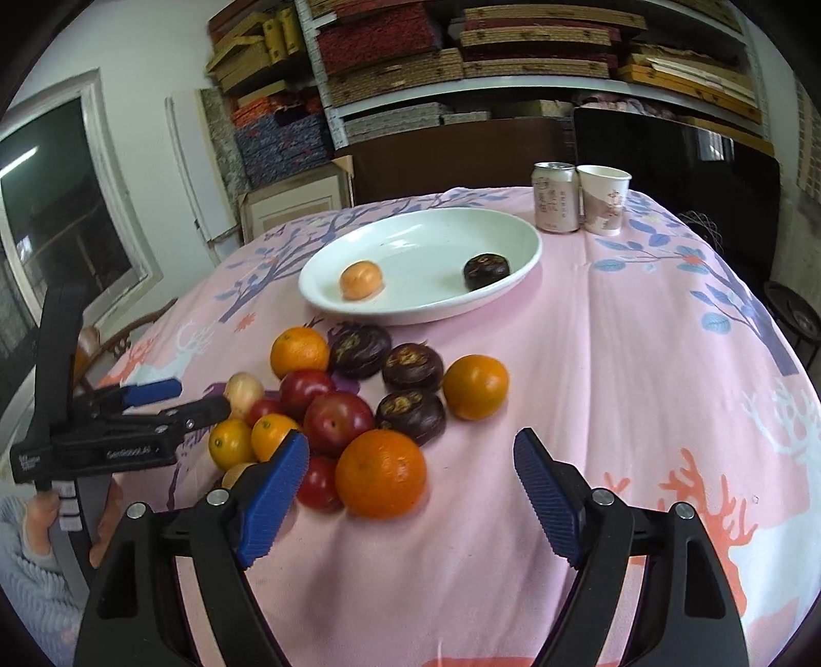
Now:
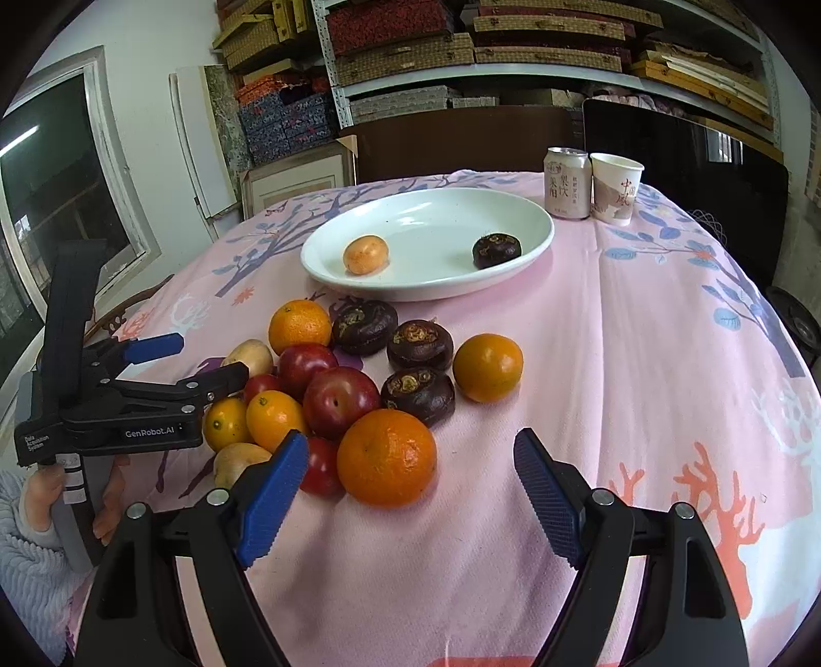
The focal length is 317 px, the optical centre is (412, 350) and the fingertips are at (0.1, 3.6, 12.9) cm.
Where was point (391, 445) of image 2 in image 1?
[383, 462]
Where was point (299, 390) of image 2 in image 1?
[300, 413]
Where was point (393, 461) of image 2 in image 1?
[385, 476]
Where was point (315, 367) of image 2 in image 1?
[314, 391]
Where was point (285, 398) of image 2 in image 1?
[286, 421]
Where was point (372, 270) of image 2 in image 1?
[368, 294]
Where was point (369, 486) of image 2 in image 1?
[364, 500]
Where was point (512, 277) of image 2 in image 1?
[502, 296]
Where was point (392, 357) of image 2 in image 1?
[386, 380]
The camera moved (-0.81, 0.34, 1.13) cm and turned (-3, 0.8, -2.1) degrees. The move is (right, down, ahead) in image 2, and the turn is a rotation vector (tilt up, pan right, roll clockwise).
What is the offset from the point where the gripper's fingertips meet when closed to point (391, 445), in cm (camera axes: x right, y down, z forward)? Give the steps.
Same point in image 1: (383, 462)
Lens distortion: small
Corrected for the turn = (383, 462) rotated by (3, -0.8, 2.1) degrees = (375, 443)
Parallax in x = 375 − 391 = -16 px
Pixels from centre = 375 − 412 = -37 px
Depth = (focal length × move right − pixels from centre × move ahead) ÷ parallax = (317 × (-0.81) − (-37) × 1.13) ÷ (-16) = (-256.77 − (-41.81)) ÷ (-16) = -214.96 ÷ (-16) = 13.4 cm
Right of the camera ≈ -0.9 cm
Down from the camera ≈ 4.2 cm
From the fingertips = (right, down, depth) − fingertips = (-0.9, 4.2, 13.4) − (0.1, 3.6, 12.9) = (-1.0, 0.6, 0.5) cm
Would closing now pinch that exact spot? yes
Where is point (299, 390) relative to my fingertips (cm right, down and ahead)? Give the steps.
Same point in image 1: (300, 413)
Lens distortion: small
Corrected for the turn = (300, 413) rotated by (3, -0.8, 2.1) degrees = (294, 392)
Parallax in x = 294 − 299 = -5 px, too small to triangulate
Depth ≈ 17.7 cm
Right of the camera ≈ -6.6 cm
Down from the camera ≈ 2.4 cm
From the fingertips = (right, down, depth) − fingertips = (-6.6, 2.4, 17.7) − (0.1, 3.6, 12.9) = (-6.7, -1.2, 4.8) cm
Would closing now pinch that exact spot? no
